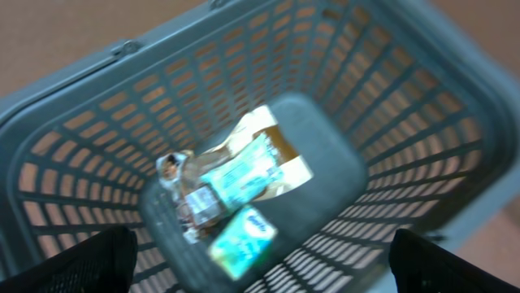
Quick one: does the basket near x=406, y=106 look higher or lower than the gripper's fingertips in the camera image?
higher
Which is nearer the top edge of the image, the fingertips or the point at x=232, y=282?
the fingertips
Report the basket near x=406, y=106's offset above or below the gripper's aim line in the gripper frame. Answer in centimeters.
down: 2.5 centimeters
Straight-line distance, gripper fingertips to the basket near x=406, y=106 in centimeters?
about 30.1 centimeters
